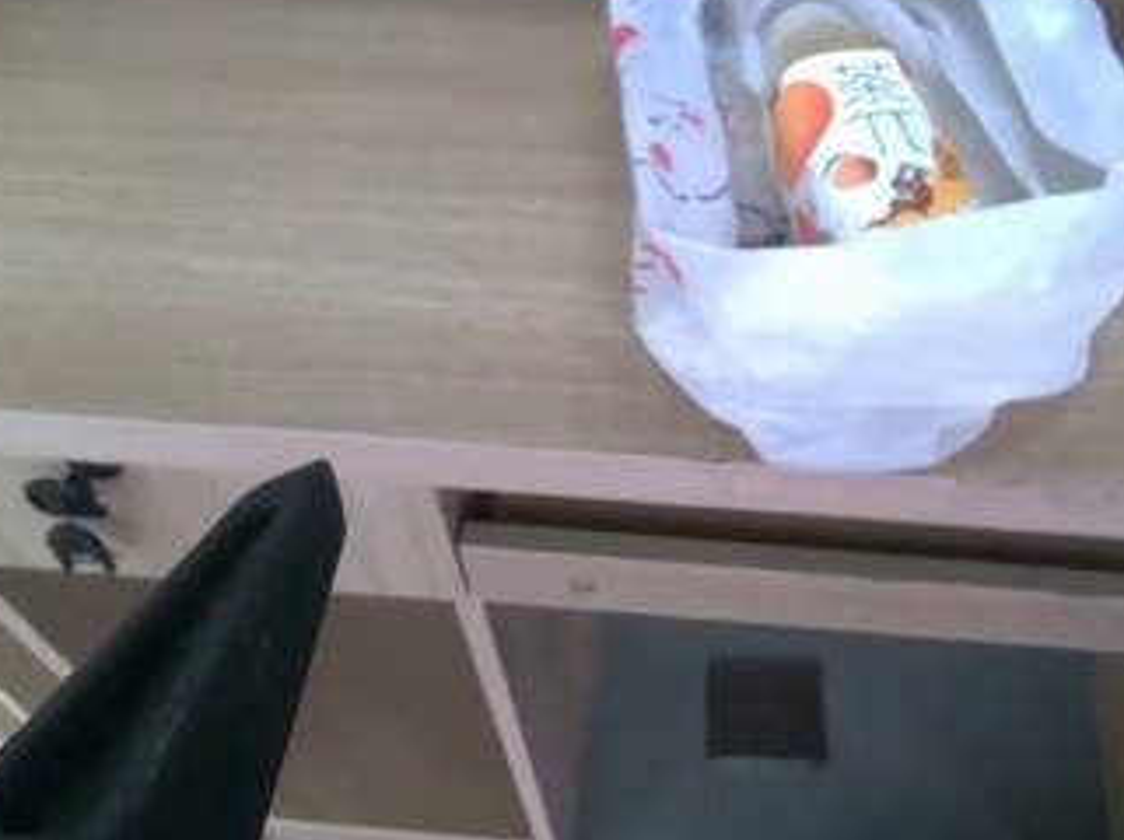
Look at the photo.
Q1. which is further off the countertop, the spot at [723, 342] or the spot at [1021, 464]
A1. the spot at [723, 342]

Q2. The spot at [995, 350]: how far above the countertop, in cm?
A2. 4.8 centimeters

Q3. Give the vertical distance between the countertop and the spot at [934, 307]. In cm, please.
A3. 7.3 centimeters

